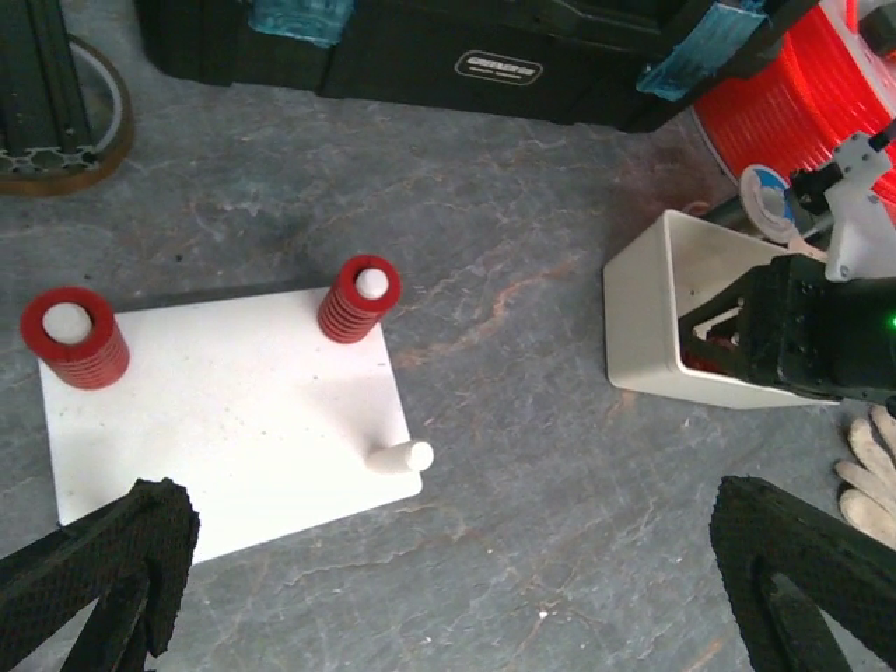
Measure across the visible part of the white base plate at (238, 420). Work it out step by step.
Physical span ≈ 15.8 cm
Opposite edges: (50, 453), (400, 405)
Span in the image = √((400 - 50)² + (453 - 405)²) = 353 px
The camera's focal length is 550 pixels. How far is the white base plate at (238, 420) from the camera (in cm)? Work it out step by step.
Depth = focal length · physical span / span in the image = 550 · 15.8 / 353 = 24.6 cm
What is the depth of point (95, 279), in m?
0.26
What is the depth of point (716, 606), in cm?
37.8
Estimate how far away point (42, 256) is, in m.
0.26
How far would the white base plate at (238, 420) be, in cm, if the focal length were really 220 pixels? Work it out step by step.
Depth = focal length · physical span / span in the image = 220 · 15.8 / 353 = 9.8 cm
